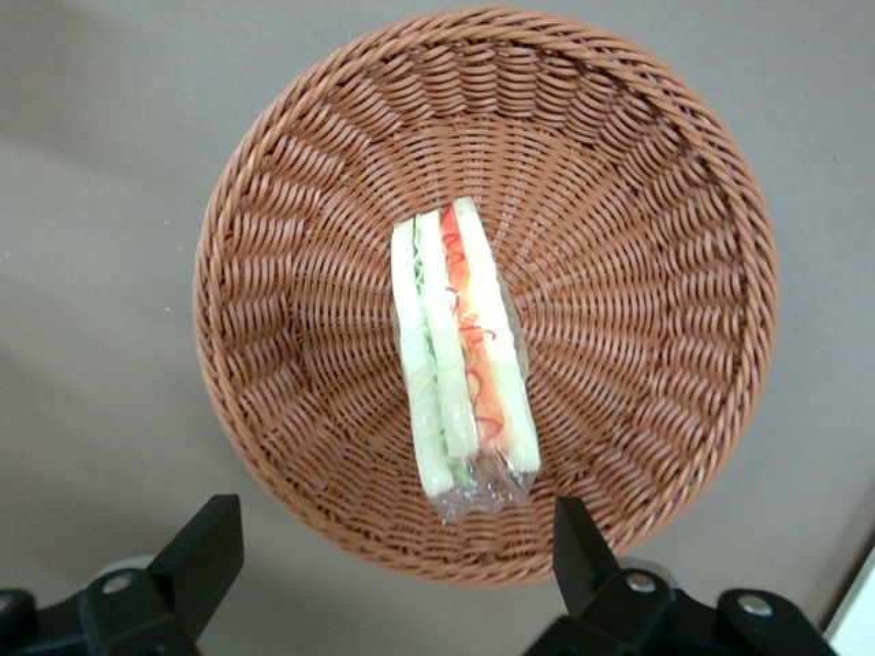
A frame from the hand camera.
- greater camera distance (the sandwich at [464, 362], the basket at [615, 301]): The basket.
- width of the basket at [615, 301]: 29.0 centimeters.
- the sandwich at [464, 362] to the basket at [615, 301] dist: 12.0 centimeters.
